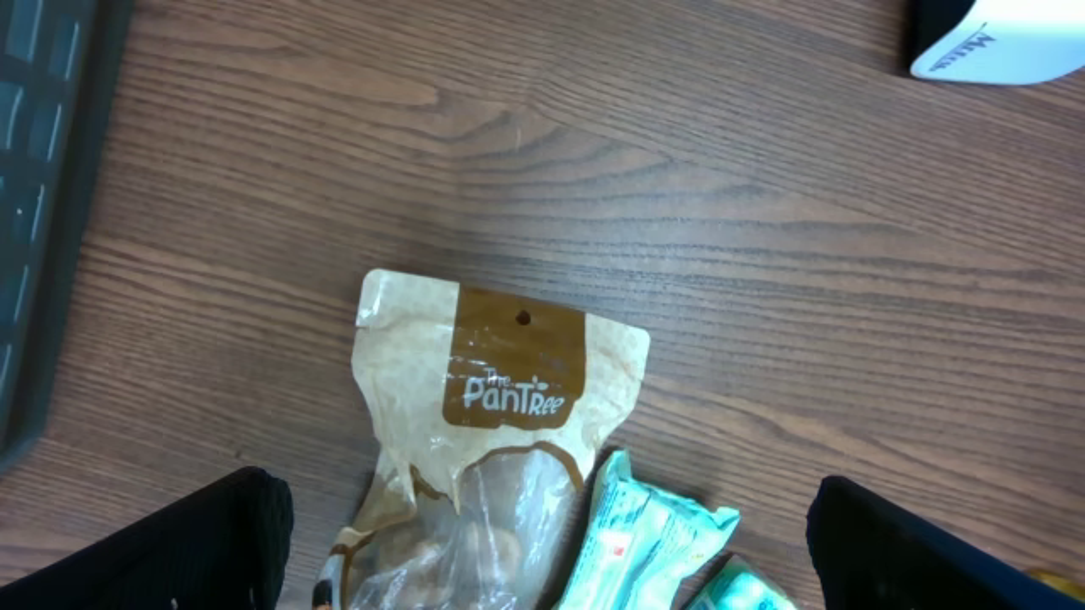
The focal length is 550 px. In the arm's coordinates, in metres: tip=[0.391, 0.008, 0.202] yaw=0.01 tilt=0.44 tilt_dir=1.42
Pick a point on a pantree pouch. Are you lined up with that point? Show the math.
Pantree pouch: pixel (499, 375)
Going straight down, the gripper lands at: (516, 373)
Gap right in the image ≈ -0.008 m
Gap up in the image ≈ -0.001 m
Image right, in the arm's axes = (cos(yaw), sin(yaw)) = (cos(0.01), sin(0.01)) = (1.000, 0.010)
Image up, in the arm's axes = (-sin(yaw), cos(yaw)) = (-0.010, 1.000)
Move = gap right × image right + gap up × image up = -0.008 × (1.000, 0.010) + (-0.001) × (-0.010, 1.000) = (-0.008, -0.001) m
Goal = tip + move = (0.391, 0.008) + (-0.008, -0.001) = (0.383, 0.007) m
Distance to move = √((-0.008)² + (-0.001)²) = 0.008 m
Lined up (within 0.02 m)? 0.008 < 0.02, so yes
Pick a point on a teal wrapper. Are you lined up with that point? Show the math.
Teal wrapper: pixel (733, 585)
Going straight down, the gripper lands at: (516, 373)
Gap right in the image ≈ 0.118 m
Gap up in the image ≈ -0.118 m
Image right, in the arm's axes = (cos(yaw), sin(yaw)) = (cos(0.01), sin(0.01)) = (1.000, 0.010)
Image up, in the arm's axes = (-sin(yaw), cos(yaw)) = (-0.010, 1.000)
Move = gap right × image right + gap up × image up = 0.118 × (1.000, 0.010) + (-0.118) × (-0.010, 1.000) = (0.119, -0.117) m
Goal = tip + move = (0.391, 0.008) + (0.119, -0.117) = (0.510, -0.109) m
Distance to move = √(0.119² + (-0.117)²) = 0.167 m
Lined up (within 0.02 m)? 0.167 ≥ 0.02, so no
